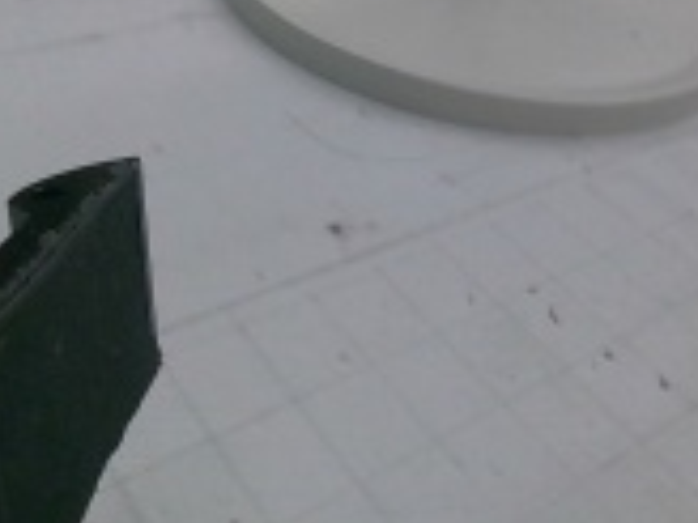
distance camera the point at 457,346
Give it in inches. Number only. 8.6
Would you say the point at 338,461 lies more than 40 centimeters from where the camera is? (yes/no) no
